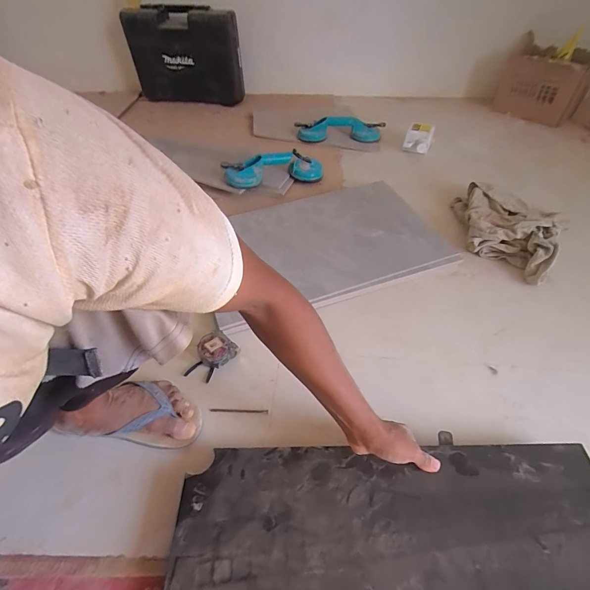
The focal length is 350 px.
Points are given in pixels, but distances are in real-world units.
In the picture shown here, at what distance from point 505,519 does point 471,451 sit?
0.295 feet

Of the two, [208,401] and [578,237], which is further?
[578,237]

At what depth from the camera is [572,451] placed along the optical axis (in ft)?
1.715

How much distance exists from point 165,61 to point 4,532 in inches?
69.75

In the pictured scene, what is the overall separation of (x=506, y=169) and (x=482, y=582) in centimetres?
129.1

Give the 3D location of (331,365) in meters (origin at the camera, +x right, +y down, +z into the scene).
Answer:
(0.046, 0.090, 0.441)

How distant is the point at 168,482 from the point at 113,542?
0.322 ft

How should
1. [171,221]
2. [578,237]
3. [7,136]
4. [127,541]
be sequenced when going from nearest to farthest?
[7,136] < [171,221] < [127,541] < [578,237]

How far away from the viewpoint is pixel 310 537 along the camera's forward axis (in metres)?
0.454

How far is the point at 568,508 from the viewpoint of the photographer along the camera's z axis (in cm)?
47.1

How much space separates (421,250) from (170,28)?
1.498m

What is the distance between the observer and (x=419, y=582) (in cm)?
42.2

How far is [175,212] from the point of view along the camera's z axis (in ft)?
0.755

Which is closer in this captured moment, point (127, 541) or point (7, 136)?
point (7, 136)

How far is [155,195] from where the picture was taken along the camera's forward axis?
0.696 feet

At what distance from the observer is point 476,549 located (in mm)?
444

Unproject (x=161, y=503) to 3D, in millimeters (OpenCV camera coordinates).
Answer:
(-205, 319, 531)

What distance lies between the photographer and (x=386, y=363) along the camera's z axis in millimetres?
678

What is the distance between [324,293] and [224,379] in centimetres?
28.4

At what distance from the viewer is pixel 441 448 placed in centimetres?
52.8

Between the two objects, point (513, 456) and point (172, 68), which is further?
point (172, 68)

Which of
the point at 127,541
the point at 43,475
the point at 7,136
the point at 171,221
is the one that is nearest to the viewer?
the point at 7,136

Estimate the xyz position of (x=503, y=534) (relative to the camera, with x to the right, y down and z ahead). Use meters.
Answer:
(0.272, 0.313, 0.454)
